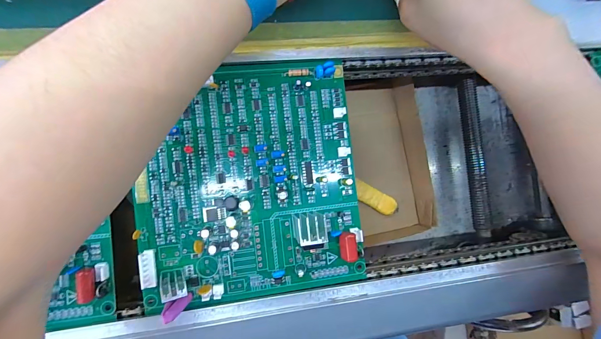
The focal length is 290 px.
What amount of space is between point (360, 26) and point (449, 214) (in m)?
0.265

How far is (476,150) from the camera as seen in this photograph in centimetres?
34.5

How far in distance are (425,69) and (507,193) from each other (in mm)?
219

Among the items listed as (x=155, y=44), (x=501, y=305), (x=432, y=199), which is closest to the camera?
(x=155, y=44)

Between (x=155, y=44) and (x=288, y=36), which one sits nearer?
(x=155, y=44)

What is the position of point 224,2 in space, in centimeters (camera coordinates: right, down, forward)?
(-3.5, -7.7, 13.4)

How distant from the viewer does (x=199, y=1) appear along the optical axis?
0.414 ft

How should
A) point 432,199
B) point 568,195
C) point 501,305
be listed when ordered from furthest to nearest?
point 432,199, point 501,305, point 568,195

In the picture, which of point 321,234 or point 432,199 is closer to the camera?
point 321,234

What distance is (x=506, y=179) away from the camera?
39.0 centimetres

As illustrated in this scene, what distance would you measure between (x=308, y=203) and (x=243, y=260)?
0.230 feet

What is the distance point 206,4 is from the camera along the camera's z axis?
0.420 ft

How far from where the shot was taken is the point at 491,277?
25.3 centimetres

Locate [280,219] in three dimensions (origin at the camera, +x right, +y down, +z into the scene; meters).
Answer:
(-0.017, 0.041, 0.240)

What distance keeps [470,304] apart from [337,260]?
0.121 meters

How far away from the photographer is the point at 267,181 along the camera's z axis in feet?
0.784

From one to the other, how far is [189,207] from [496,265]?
269 millimetres

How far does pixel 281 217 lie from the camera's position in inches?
9.44

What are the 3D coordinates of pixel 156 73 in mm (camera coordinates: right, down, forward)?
(-59, -39, 119)

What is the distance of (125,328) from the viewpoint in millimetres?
215

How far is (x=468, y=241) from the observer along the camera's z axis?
1.213 ft

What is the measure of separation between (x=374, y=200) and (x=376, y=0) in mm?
210

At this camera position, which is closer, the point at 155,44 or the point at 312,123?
the point at 155,44
